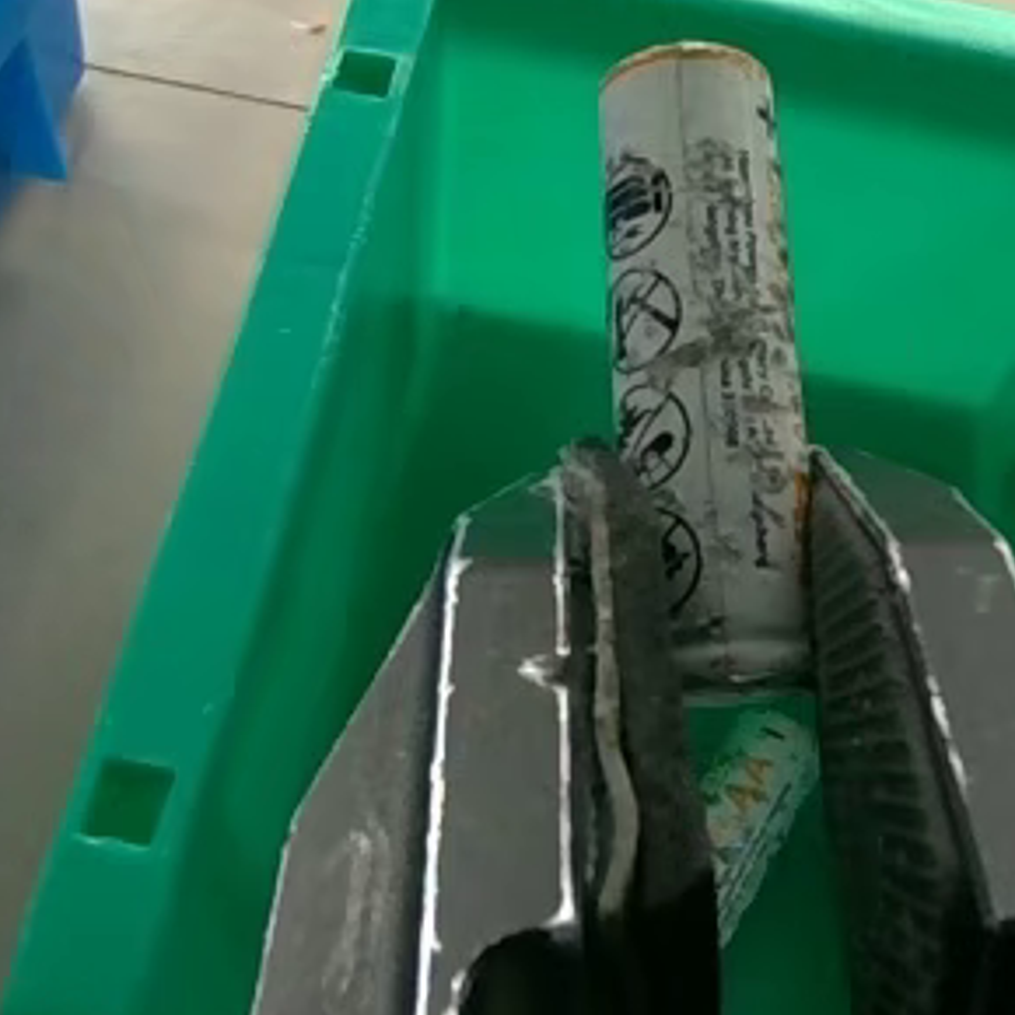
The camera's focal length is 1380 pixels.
> What's the actual width across the AA battery at (705, 376)?
It's about 1.3 cm across.
> Can you tell how far the AA battery at (705, 376) is from the camera?
Roughly 10.0 cm.
